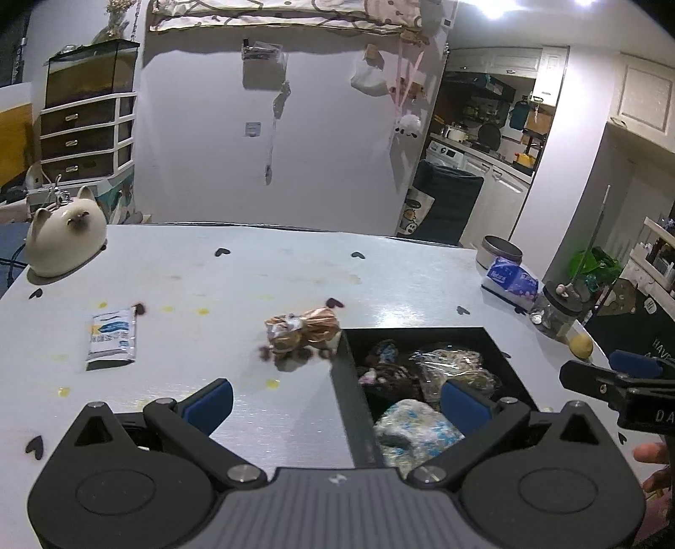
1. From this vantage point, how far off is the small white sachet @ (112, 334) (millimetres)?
318 mm from the camera.
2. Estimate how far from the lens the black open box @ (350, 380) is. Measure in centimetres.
I'd say 29.2 cm.
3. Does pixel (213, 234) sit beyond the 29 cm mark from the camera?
yes
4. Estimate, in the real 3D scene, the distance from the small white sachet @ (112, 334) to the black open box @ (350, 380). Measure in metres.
Straight line: 0.295 m.
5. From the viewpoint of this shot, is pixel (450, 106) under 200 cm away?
no
